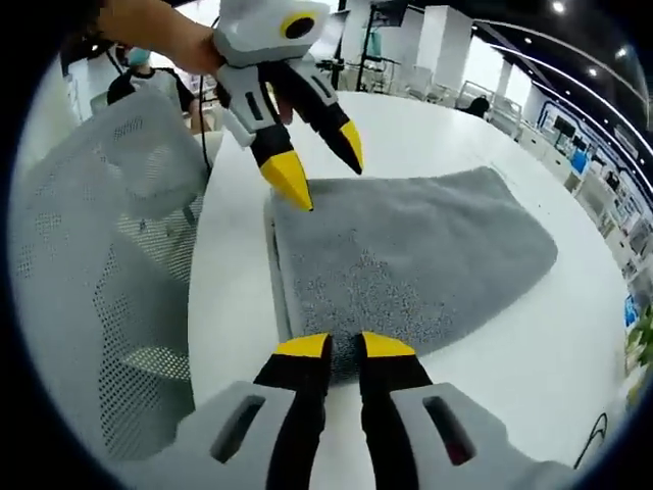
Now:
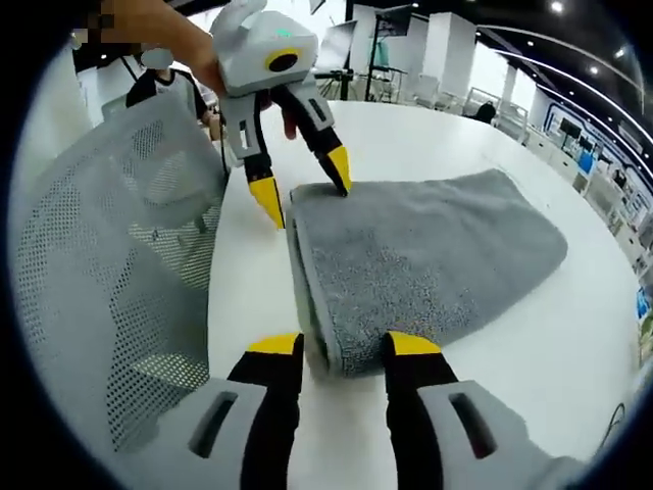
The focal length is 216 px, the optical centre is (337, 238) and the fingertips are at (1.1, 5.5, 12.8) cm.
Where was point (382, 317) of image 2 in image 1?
[358, 327]
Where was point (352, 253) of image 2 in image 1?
[331, 257]
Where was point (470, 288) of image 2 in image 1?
[453, 296]
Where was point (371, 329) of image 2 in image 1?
[346, 339]
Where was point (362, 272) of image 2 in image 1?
[341, 277]
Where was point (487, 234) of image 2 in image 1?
[474, 237]
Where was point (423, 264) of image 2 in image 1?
[404, 271]
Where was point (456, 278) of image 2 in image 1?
[438, 285]
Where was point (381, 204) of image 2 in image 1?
[363, 204]
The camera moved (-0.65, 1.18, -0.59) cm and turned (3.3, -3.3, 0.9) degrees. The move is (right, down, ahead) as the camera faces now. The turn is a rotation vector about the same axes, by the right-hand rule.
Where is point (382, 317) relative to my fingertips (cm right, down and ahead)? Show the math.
Match in image 1: (358, 327)
Lens distortion: small
With the camera's turn undone = (358, 327) rotated by (-3.3, 3.3, -0.9) degrees = (373, 342)
Disparity in y = 342 − 317 = 25 px
Pixels from centre = 342 − 238 = 104 px
Depth = (focal length × move down − pixels from centre × move ahead) ÷ disparity = (216 × 1.18 − 104 × (-0.59)) ÷ 25 = (254.88 − (-61.36)) ÷ 25 = 316.24 ÷ 25 = 12.6 cm
Right of the camera ≈ 2.8 cm
Down from the camera ≈ 4.9 cm
Offset = (right, down, depth) − fingertips = (2.8, 4.9, 12.6) − (1.1, 5.5, 12.8) = (1.7, -0.6, -0.2) cm
Would the fingertips close on that exact spot? yes
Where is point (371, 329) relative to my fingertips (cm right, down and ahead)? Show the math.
Match in image 1: (346, 339)
Lens distortion: small
With the camera's turn undone = (346, 339) rotated by (-3.3, 3.3, -0.9) degrees = (361, 355)
Disparity in y = 355 − 329 = 26 px
Pixels from centre = 355 − 238 = 117 px
Depth = (focal length × move down − pixels from centre × move ahead) ÷ disparity = (216 × 1.18 − 117 × (-0.59)) ÷ 26 = (254.88 − (-69.03)) ÷ 26 = 323.91 ÷ 26 = 12.5 cm
Right of the camera ≈ 2.1 cm
Down from the camera ≈ 5.7 cm
Offset = (right, down, depth) − fingertips = (2.1, 5.7, 12.5) − (1.1, 5.5, 12.8) = (1.0, 0.2, -0.3) cm
Would the fingertips close on that exact spot? yes
